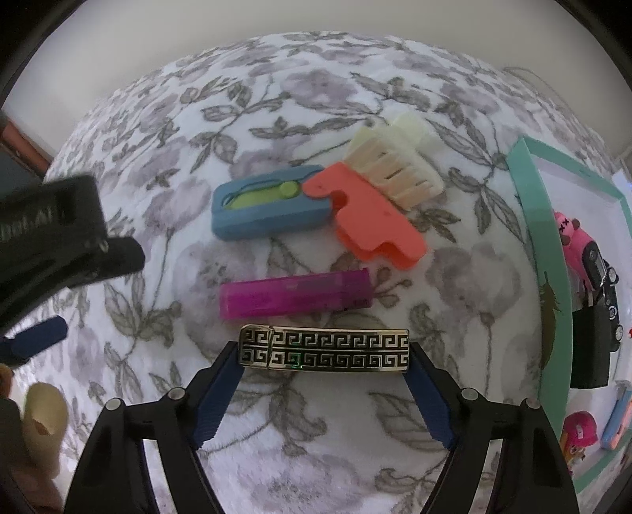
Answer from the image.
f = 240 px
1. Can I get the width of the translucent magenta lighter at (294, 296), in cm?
2.0 cm.
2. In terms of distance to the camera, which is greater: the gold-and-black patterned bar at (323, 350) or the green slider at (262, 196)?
The green slider.
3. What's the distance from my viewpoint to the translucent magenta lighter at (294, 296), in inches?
4.7 in.
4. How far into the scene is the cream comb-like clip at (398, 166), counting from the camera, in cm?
10.8 cm.
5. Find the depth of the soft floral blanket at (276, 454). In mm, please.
108 mm.
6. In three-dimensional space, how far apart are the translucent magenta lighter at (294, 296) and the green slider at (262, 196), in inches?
2.3 in.
